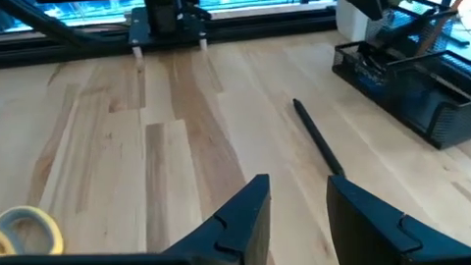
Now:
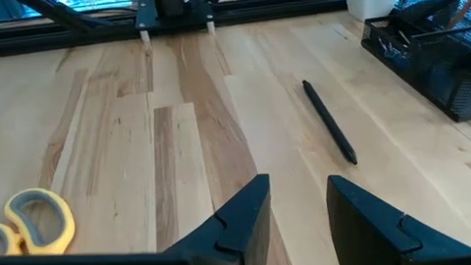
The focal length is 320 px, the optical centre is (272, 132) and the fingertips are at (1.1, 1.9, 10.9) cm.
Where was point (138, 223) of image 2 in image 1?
[128, 241]
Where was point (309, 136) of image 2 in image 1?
[299, 155]
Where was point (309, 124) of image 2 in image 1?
[300, 142]
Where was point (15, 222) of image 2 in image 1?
[1, 241]
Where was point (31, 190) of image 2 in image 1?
[19, 208]
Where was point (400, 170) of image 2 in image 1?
[388, 188]
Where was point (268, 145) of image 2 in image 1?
[259, 163]
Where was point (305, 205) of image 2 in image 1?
[297, 221]
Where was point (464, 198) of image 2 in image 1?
[450, 216]
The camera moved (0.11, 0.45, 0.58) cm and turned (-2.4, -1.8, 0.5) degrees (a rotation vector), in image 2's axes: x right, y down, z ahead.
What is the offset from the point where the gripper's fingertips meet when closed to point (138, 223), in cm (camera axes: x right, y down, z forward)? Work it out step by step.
In image 1: (128, 241)
Lens distortion: small
Corrected for the turn = (128, 241) rotated by (2.4, 1.8, -0.5) degrees = (143, 226)
Parallax in x = 143 - 138 = 5 px, too small to triangulate
Depth by eye ≈ 24.2 cm
Right of the camera = (x - centre x) · depth / focal length = (138 - 272) · 24.2 / 320 = -10.1 cm
Down from the camera = (y - centre y) · depth / focal length = (223 - 132) · 24.2 / 320 = 6.9 cm
From the fingertips = (right, down, depth) - fingertips = (-10.1, 6.9, 24.2) - (1.1, 1.9, 10.9) = (-11.2, 5.0, 13.3) cm
If I closed now, would that point be between the fingertips? no
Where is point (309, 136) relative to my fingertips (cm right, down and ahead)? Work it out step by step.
In image 1: (299, 155)
Lens distortion: small
Corrected for the turn = (299, 155) rotated by (2.4, 1.8, -0.5) degrees = (309, 141)
Parallax in y = 141 - 136 = 5 px, too small to triangulate
Depth by eye ≈ 31.7 cm
Right of the camera = (x - centre x) · depth / focal length = (309 - 272) · 31.7 / 320 = 3.7 cm
Down from the camera = (y - centre y) · depth / focal length = (136 - 132) · 31.7 / 320 = 0.4 cm
From the fingertips = (right, down, depth) - fingertips = (3.7, 0.4, 31.7) - (1.1, 1.9, 10.9) = (2.6, -1.5, 20.8) cm
If I closed now, would that point be between the fingertips? no
